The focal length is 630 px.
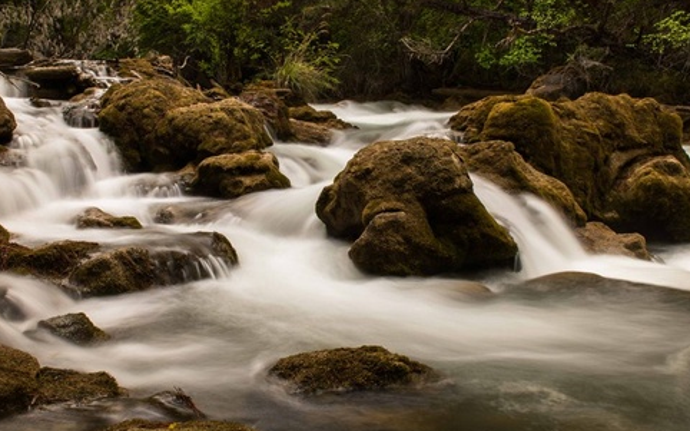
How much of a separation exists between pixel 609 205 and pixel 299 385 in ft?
24.6

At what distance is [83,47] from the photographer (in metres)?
17.7

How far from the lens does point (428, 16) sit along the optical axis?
707 inches

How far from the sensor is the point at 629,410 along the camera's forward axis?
398 cm

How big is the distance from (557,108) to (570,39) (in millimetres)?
5457

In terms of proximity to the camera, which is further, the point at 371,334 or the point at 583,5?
the point at 583,5

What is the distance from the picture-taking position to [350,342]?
5.25 m

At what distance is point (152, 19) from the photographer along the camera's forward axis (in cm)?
1834

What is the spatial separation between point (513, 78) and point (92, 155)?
13.4m

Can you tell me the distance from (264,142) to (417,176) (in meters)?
5.28

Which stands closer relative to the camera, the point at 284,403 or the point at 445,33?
the point at 284,403

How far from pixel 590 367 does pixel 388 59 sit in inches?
645

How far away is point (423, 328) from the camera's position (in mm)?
5633

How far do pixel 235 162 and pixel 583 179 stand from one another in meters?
5.39

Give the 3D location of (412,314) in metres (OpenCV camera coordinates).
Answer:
(0.64, 0.93, 6.01)

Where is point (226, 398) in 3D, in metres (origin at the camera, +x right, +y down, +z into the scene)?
(-0.76, 1.17, 4.00)

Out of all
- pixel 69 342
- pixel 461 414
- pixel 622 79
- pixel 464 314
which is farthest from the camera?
pixel 622 79

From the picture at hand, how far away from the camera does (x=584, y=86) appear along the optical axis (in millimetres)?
15769

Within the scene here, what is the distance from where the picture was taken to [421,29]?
1854 centimetres

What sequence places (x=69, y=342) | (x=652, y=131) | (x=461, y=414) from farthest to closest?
(x=652, y=131), (x=69, y=342), (x=461, y=414)

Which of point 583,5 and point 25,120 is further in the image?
point 583,5

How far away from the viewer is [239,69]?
694 inches

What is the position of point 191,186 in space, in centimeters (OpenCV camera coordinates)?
(-252, -47, 1011)
